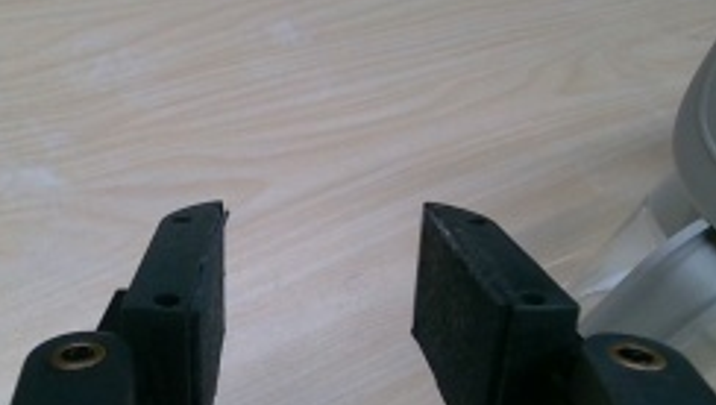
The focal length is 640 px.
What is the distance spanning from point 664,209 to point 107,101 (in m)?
0.225

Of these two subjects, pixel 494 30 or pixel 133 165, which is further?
pixel 494 30

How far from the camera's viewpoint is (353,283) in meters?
0.248

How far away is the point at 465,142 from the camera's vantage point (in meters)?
0.332

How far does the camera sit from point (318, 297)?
238mm

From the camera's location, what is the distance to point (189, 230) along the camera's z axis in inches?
3.88

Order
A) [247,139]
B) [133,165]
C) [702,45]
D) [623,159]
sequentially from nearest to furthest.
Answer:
1. [133,165]
2. [247,139]
3. [623,159]
4. [702,45]

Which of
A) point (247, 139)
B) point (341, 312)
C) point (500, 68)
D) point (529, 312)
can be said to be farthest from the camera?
point (500, 68)

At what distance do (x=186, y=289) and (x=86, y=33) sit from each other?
0.276m

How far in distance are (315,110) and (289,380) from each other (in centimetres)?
15.0

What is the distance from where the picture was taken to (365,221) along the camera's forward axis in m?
0.273

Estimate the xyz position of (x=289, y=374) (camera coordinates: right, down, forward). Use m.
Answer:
(-0.024, 0.059, 0.212)

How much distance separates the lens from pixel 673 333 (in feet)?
0.580

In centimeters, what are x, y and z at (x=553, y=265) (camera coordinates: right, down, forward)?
(8.3, 2.8, 28.6)

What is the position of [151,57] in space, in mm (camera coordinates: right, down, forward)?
(-103, -72, 313)

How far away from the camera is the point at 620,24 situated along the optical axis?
18.56 inches

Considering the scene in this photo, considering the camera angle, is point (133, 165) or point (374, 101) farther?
point (374, 101)

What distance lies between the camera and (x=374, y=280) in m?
0.252

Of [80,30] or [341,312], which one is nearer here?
[341,312]

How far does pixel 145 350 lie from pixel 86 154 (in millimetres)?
204

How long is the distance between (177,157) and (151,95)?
0.043 metres

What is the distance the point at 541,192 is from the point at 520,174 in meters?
0.013

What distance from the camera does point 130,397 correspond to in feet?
0.209
